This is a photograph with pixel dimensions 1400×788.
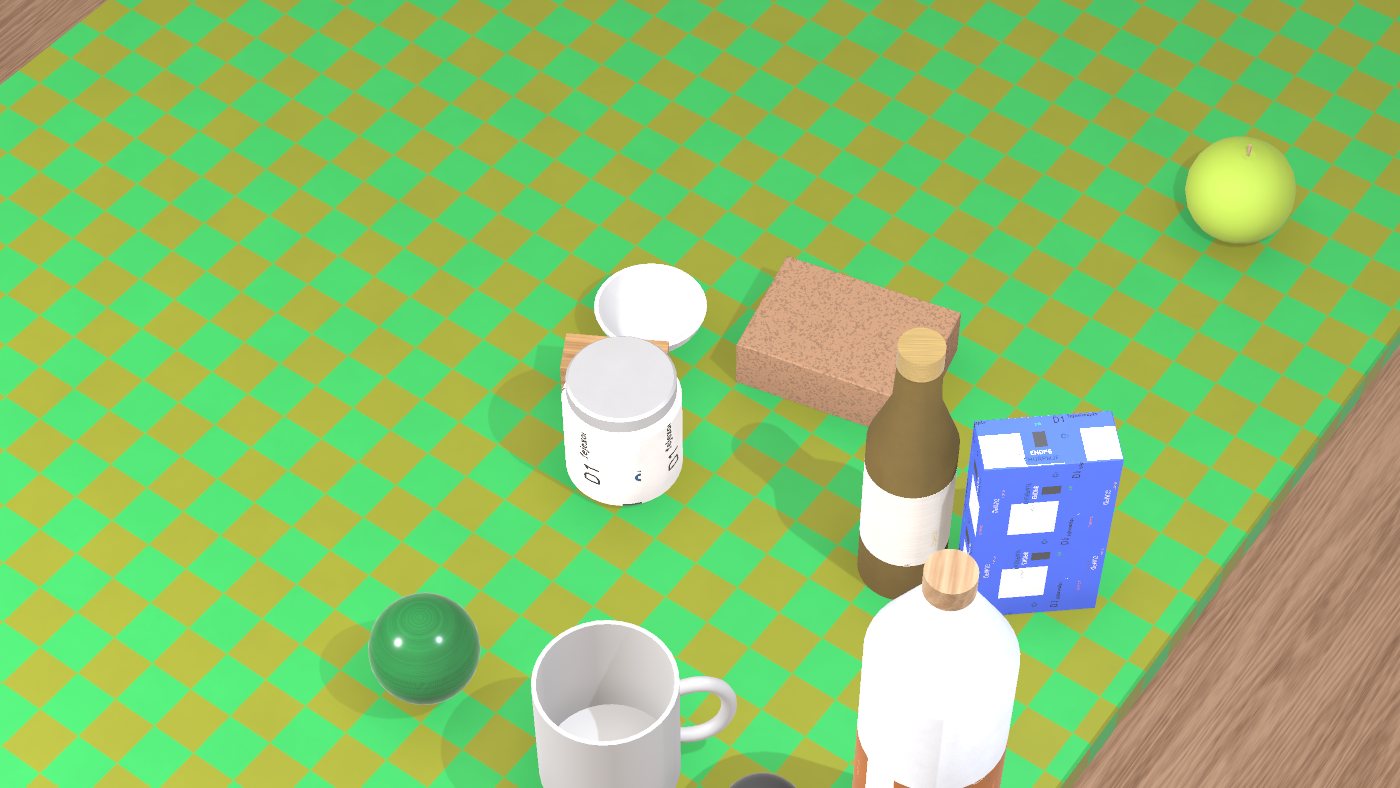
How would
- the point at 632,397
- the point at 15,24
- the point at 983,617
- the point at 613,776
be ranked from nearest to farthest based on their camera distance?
the point at 983,617 < the point at 613,776 < the point at 632,397 < the point at 15,24

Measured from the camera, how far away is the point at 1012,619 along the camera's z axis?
5.904ft

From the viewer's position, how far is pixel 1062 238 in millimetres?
2016

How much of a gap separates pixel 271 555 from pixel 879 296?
46.7 cm

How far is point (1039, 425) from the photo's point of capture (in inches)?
66.71

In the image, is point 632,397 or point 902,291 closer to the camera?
point 632,397

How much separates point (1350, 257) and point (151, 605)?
910mm

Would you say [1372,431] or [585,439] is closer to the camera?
[585,439]

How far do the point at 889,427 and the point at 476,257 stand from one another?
44.2 centimetres

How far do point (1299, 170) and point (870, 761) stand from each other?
732 millimetres

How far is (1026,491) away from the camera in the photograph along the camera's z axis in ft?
5.559

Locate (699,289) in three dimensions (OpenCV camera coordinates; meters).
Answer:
(0.000, -0.076, 1.949)

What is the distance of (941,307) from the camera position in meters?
1.917

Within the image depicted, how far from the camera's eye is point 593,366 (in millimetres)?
1814

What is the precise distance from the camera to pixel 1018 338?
1955mm

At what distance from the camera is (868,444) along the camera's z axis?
5.631 feet

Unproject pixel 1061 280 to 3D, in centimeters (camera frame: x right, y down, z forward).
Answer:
(26.8, -8.4, 199.0)
